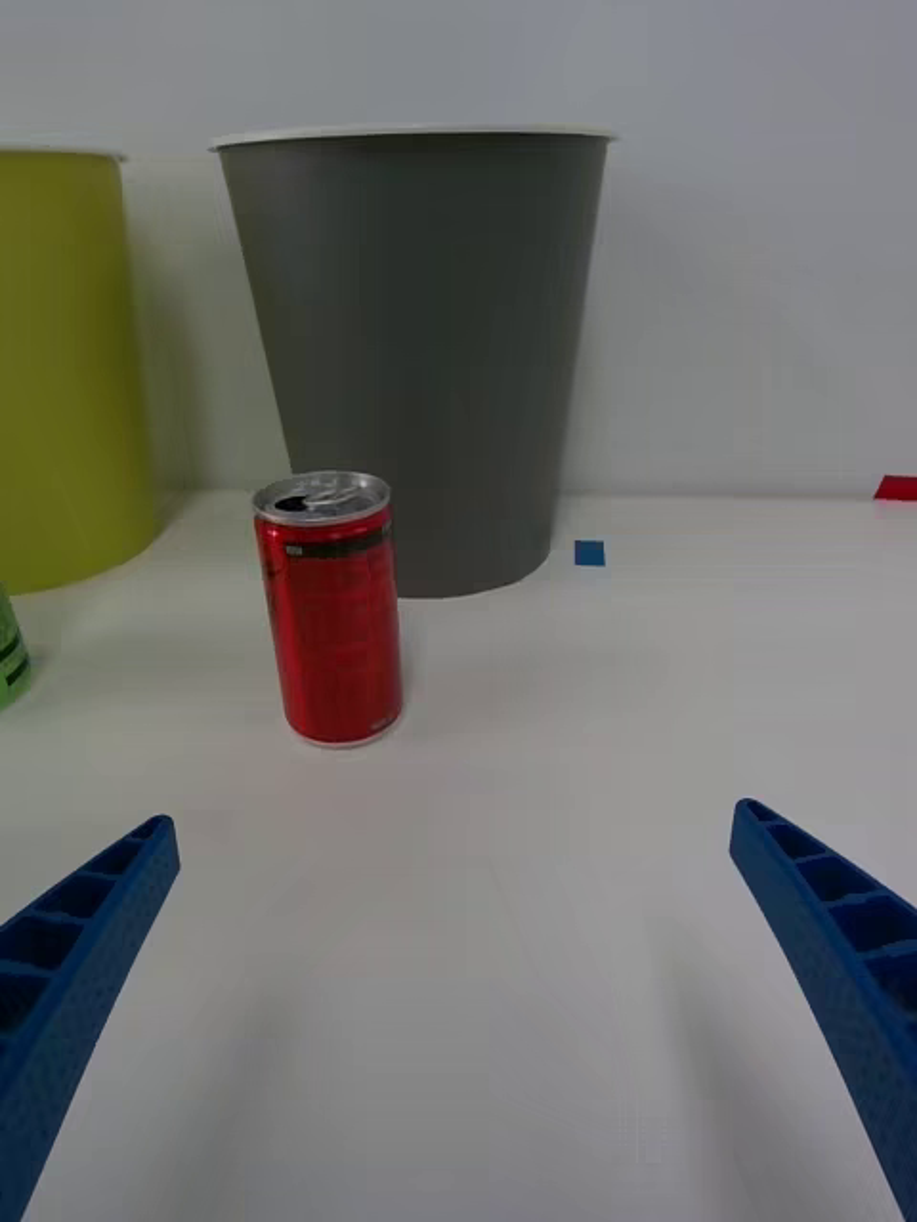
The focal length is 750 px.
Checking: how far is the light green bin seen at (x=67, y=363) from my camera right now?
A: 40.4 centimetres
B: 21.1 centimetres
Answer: A: 40.4 centimetres
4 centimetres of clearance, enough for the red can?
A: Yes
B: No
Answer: B: No
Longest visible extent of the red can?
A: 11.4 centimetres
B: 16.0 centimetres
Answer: A: 11.4 centimetres
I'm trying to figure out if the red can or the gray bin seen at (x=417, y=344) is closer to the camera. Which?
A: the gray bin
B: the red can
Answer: B: the red can
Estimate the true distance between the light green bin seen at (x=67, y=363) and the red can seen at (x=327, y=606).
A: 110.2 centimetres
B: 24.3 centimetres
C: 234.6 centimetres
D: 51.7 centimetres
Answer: B: 24.3 centimetres
